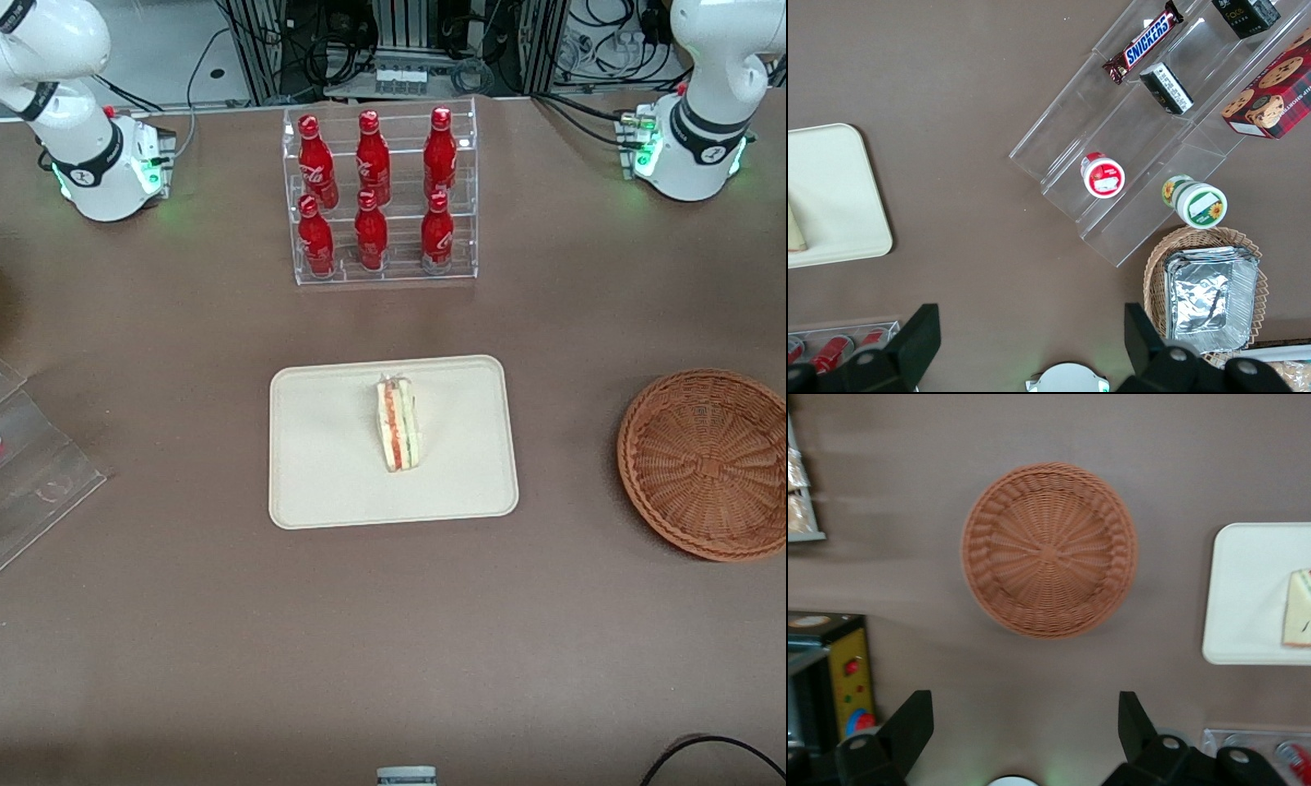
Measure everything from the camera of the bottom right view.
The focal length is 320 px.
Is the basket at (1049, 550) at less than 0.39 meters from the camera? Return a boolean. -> False
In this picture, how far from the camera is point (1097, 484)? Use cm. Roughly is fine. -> Roughly 49 centimeters from the viewpoint.
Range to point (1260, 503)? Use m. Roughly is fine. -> Maybe 0.55 meters.
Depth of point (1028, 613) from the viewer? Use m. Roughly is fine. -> Maybe 0.59 meters.
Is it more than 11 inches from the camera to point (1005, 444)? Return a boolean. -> True
